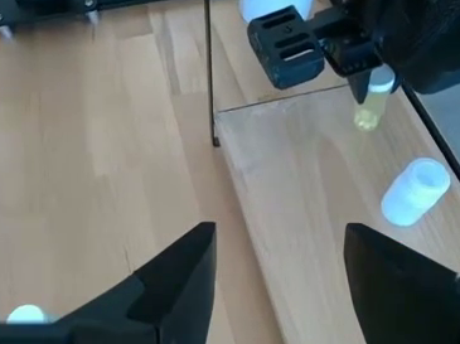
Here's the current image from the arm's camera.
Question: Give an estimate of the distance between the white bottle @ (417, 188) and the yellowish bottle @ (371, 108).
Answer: approximately 8.7 cm

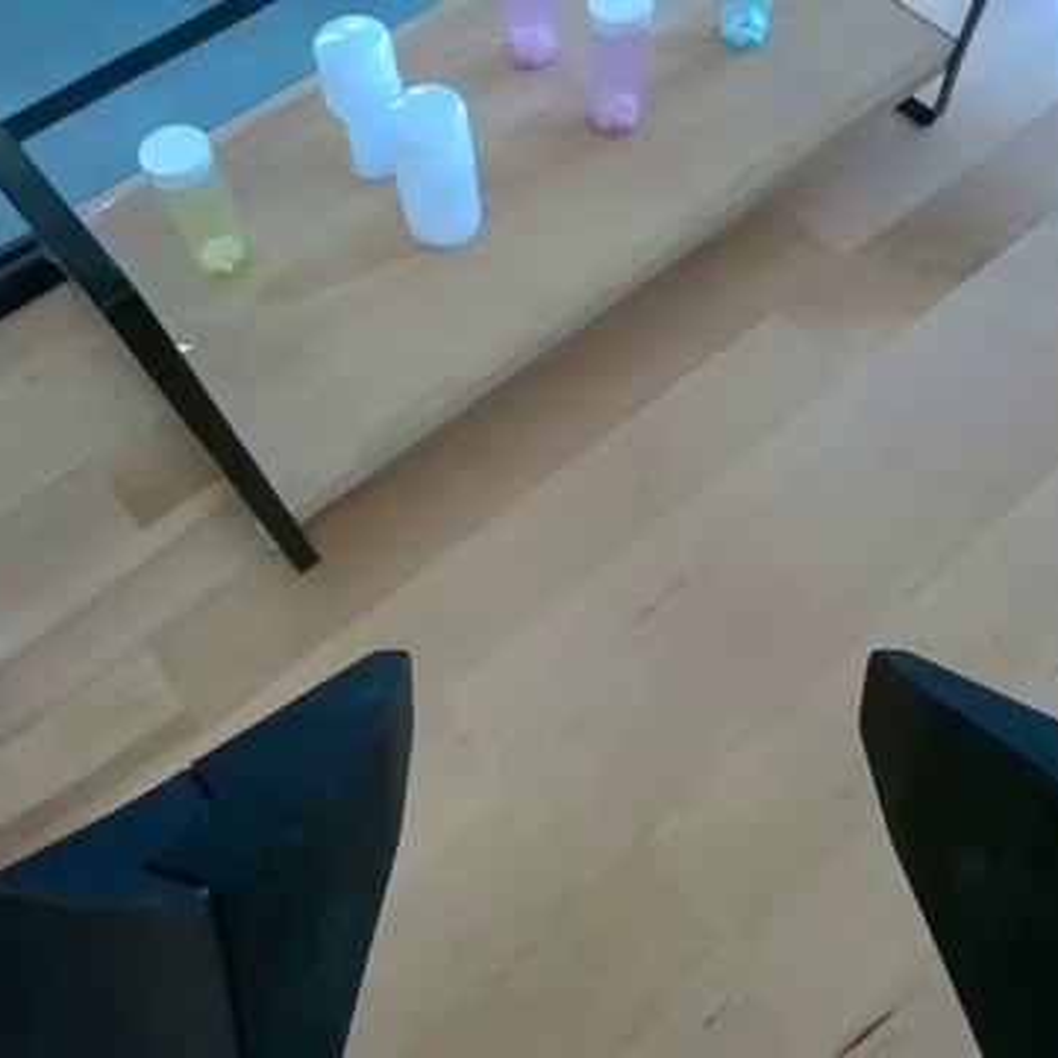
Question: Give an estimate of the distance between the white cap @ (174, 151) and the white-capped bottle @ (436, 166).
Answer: approximately 10.0 cm

